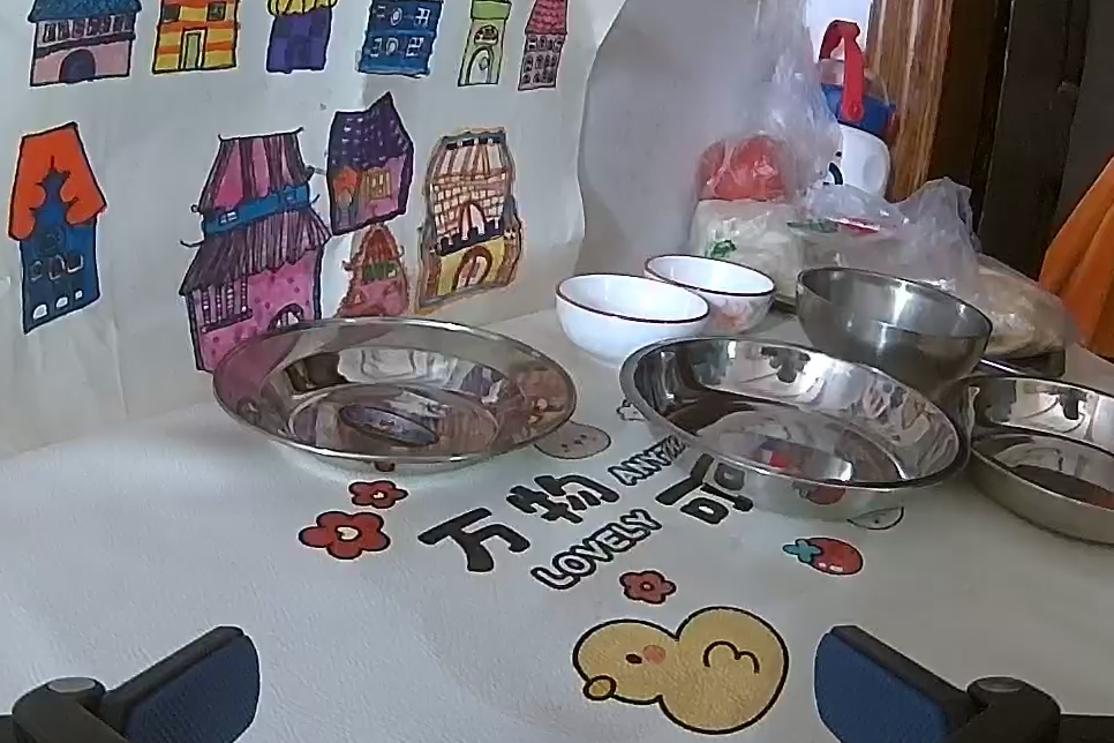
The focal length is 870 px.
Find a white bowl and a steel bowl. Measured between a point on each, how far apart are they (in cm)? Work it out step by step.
White bowl: pixel (626, 322), depth ~ 45.0 cm
Steel bowl: pixel (1093, 467), depth ~ 40.2 cm
Difference in the image plane ~ 26.9 cm
Depth difference = 45.0 - 40.2 = 4.8 cm
Straight-line distance = sqrt(difference in the image plane**2 + depth difference**2) = sqrt(26.9**2 + 4.8**2) = 27.3 cm
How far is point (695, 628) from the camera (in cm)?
27.7
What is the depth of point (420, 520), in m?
0.319
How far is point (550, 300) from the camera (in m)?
0.563
